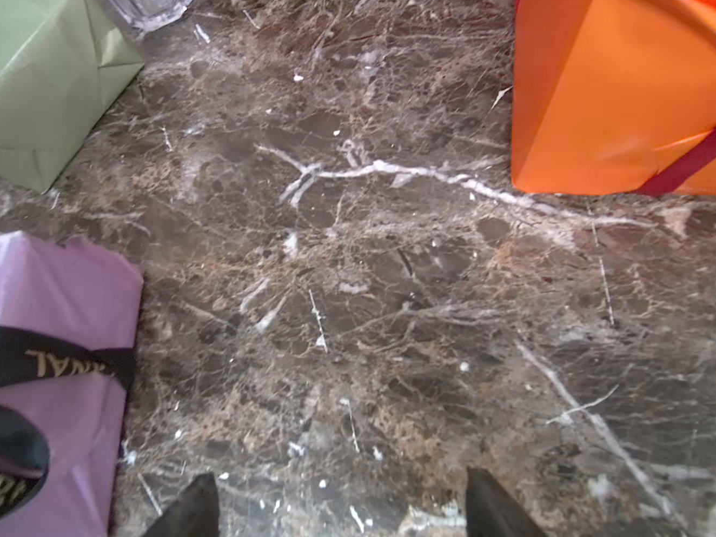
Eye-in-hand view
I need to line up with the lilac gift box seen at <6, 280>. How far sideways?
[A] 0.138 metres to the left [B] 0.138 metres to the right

[A]

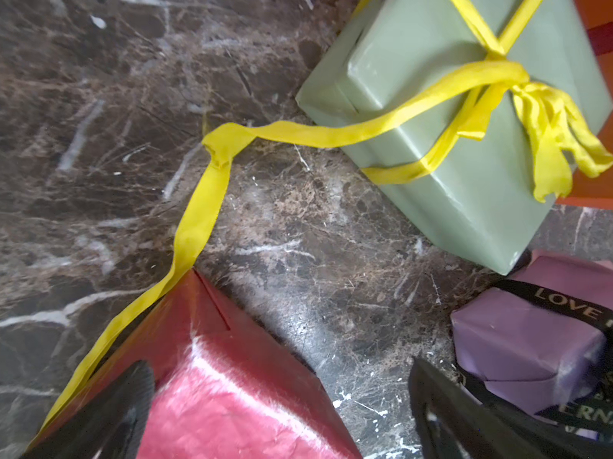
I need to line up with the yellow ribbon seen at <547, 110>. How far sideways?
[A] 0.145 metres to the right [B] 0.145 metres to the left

[A]

